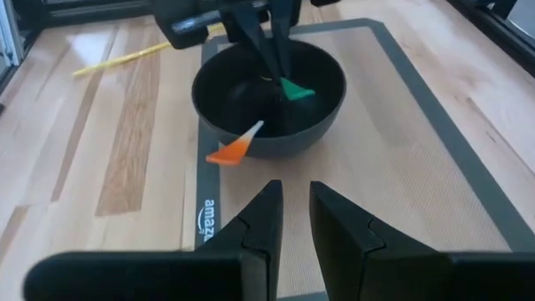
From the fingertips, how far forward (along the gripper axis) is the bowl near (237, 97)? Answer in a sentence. The forward offset of the bowl near (237, 97) from the gripper's fingertips along the gripper's axis is 23.0 cm.
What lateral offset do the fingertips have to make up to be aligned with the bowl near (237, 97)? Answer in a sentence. The lateral shift required before the jaws line up with the bowl near (237, 97) is 4.8 cm to the left.
